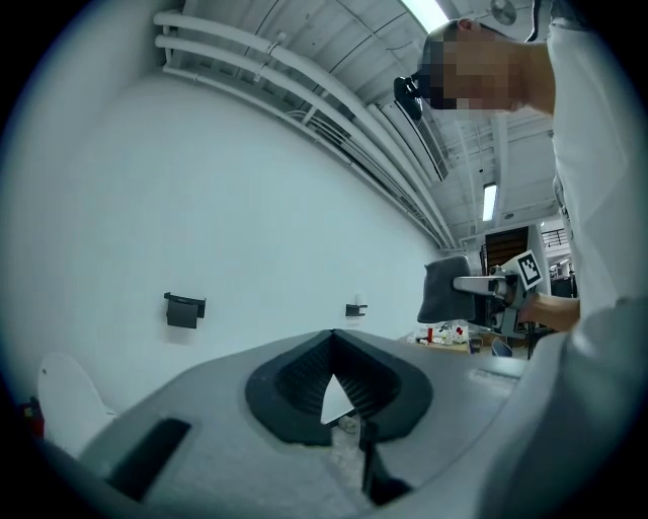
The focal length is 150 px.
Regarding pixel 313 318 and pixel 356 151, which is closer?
pixel 313 318

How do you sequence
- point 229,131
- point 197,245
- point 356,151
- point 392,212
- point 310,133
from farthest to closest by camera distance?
point 392,212, point 356,151, point 310,133, point 229,131, point 197,245

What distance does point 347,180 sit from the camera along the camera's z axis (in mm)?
1489

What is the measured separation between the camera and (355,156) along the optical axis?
149.6 cm

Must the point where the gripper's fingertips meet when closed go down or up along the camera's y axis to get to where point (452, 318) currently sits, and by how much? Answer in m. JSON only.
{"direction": "down", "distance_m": 0.058}

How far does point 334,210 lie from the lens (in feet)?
4.259

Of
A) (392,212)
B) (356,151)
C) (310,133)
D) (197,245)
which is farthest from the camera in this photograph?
(392,212)

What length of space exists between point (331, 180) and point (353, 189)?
0.319 metres

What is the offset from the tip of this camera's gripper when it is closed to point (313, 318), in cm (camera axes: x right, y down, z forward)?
(-9.9, 36.6, 89.7)

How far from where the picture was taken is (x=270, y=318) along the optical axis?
82.8 centimetres

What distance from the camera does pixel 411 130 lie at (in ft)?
3.545

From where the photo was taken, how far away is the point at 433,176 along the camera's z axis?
5.365 ft

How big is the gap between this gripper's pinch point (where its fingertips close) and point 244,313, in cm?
81.7

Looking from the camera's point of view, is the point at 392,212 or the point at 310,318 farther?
the point at 392,212

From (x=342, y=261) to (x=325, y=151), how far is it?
109.9 centimetres

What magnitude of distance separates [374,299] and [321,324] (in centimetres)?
67.2

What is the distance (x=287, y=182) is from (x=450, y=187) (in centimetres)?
256.8

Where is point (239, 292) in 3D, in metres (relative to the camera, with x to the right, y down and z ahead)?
(-0.468, 0.186, 0.746)

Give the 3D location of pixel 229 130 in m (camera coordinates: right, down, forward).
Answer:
(-0.679, -0.893, 0.771)

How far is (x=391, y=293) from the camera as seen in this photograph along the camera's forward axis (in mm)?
1694

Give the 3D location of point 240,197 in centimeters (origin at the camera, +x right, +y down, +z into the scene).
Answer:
(-51.7, -36.6, 81.1)

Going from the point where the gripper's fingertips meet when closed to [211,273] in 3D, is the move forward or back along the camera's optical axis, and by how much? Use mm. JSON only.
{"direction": "forward", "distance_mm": 559}

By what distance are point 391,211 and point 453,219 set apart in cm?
203.5

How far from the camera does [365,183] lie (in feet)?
5.590

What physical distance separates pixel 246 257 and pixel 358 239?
40.13 inches

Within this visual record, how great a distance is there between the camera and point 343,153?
54.19 inches

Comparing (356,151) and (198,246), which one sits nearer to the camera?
(198,246)
